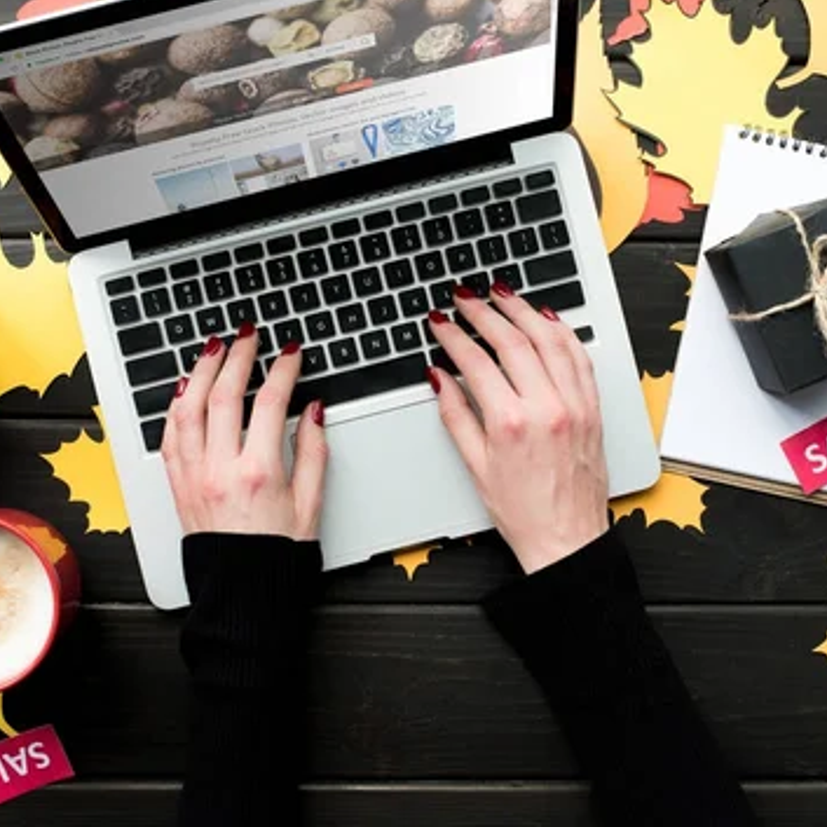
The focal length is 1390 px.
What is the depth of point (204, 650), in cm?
75.7
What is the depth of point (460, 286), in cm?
77.0
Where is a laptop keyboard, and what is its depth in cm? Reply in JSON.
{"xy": [345, 294], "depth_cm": 76.9}
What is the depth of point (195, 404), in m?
0.762
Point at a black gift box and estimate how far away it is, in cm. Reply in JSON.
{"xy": [788, 277], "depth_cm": 75.4}
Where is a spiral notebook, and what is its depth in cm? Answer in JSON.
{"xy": [718, 361], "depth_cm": 79.9}
